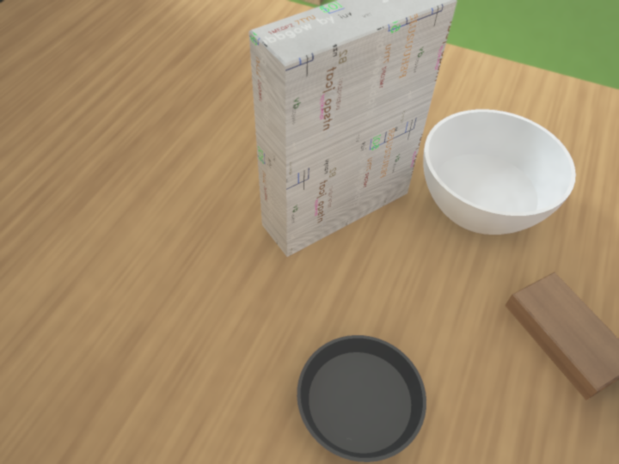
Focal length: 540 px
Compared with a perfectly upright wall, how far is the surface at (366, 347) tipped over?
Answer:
30°.
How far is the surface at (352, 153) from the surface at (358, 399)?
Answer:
11.7 cm.
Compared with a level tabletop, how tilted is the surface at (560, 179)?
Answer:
77°.
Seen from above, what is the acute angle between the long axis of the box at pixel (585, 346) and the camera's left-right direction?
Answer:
61°.
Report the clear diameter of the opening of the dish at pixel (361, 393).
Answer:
5.5 cm.
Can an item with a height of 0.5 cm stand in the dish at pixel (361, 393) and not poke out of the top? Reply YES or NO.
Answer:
YES.
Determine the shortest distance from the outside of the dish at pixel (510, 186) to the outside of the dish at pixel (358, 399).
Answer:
8.3 cm.
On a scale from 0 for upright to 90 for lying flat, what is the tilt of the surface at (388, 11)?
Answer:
90°.
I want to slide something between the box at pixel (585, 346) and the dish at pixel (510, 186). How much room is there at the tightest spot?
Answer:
2.7 cm.
